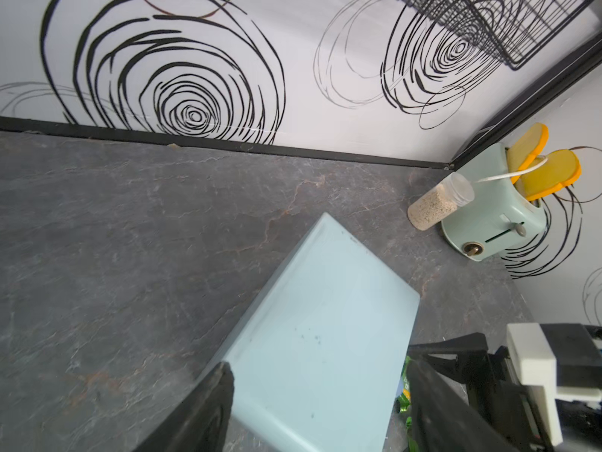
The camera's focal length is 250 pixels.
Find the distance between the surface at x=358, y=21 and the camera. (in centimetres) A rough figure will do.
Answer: 38cm
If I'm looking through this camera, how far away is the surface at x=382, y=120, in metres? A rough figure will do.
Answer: 0.57m
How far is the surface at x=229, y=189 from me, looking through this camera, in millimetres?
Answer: 417mm
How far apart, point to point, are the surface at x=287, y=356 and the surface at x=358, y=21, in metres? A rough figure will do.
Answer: 0.44m
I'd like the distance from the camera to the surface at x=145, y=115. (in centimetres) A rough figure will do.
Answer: 41cm
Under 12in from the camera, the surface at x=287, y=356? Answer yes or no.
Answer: Yes
